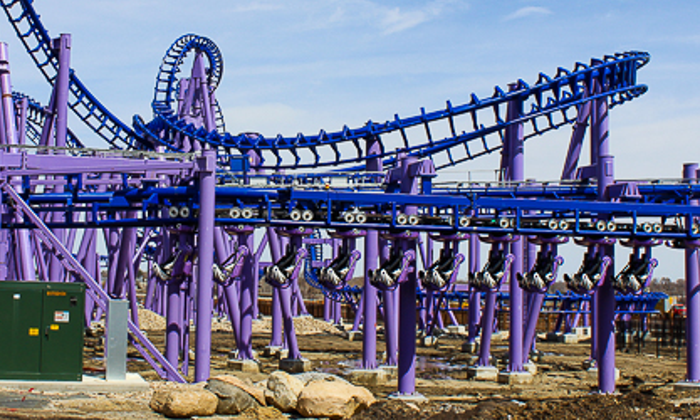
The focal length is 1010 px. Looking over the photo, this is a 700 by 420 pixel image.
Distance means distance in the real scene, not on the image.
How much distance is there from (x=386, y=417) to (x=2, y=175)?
9.04 meters

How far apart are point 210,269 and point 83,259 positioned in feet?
50.3

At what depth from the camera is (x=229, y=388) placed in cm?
1650

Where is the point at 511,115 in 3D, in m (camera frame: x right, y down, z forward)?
(4.51, -2.67, 28.62)

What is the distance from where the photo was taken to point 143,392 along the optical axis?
1750cm

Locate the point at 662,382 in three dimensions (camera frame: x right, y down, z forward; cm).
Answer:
(800, 441, 2686)

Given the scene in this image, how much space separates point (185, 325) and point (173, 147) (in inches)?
444

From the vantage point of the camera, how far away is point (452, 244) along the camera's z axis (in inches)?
866

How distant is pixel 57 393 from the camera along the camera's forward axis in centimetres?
1687

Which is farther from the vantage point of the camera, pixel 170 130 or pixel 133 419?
pixel 170 130

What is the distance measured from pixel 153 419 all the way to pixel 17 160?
22.4ft

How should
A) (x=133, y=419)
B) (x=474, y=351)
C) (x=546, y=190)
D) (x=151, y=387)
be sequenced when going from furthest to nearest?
(x=474, y=351) > (x=546, y=190) > (x=151, y=387) > (x=133, y=419)

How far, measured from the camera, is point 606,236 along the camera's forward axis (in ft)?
70.5

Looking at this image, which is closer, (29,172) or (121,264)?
(29,172)

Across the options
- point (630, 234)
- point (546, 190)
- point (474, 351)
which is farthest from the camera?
point (474, 351)

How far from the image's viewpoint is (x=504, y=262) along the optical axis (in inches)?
921

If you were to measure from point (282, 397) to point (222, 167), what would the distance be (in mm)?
14461

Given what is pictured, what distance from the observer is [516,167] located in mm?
27208

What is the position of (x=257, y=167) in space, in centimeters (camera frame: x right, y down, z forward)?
(-278, -129, 3011)

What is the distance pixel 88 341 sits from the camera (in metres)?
34.5

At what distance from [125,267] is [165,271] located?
28.7 ft

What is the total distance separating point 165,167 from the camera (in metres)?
19.9

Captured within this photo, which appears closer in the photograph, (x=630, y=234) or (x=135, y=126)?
(x=630, y=234)
